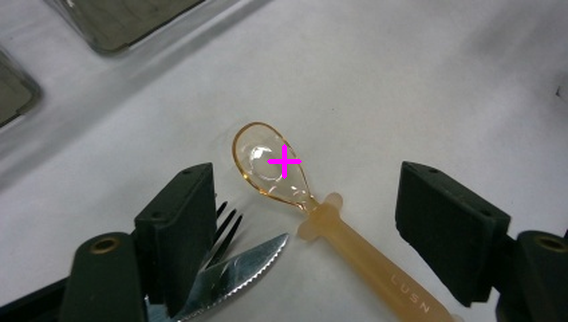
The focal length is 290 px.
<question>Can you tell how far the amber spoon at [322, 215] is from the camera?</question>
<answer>13.7cm</answer>
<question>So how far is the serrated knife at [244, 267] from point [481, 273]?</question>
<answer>8.7cm</answer>
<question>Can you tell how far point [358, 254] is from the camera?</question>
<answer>13.0cm</answer>
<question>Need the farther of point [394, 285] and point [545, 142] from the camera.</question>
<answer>point [545, 142]</answer>
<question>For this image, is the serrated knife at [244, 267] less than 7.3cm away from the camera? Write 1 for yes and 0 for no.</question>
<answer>0</answer>
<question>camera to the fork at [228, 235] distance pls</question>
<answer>13.3cm</answer>
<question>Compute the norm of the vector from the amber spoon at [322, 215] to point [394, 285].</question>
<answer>4.2cm</answer>
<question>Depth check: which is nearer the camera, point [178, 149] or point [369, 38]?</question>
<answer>point [178, 149]</answer>
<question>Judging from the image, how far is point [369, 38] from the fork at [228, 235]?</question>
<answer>14.7cm</answer>
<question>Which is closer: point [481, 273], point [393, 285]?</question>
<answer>point [481, 273]</answer>
